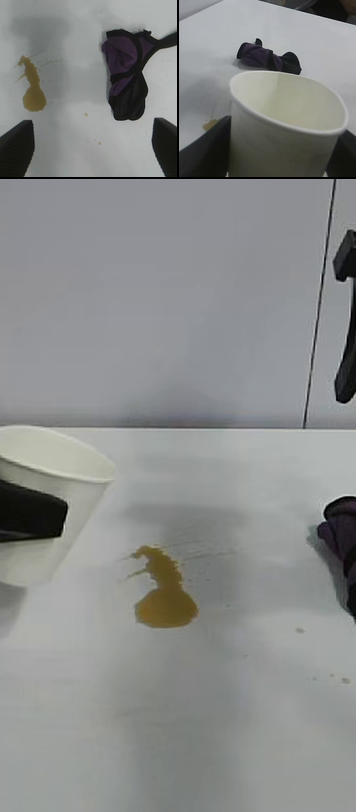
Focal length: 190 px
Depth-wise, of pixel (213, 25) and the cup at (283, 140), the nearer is the cup at (283, 140).
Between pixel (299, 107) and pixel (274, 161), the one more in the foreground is pixel (274, 161).
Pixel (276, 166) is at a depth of 8.0 cm.
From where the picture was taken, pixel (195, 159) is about 7.5 cm away.
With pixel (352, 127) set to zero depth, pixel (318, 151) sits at -16.8 cm.
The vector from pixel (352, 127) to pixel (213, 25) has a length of 34.1 cm.
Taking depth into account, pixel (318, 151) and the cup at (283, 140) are 1.7 cm apart.
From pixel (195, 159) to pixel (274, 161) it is 3.0 cm.
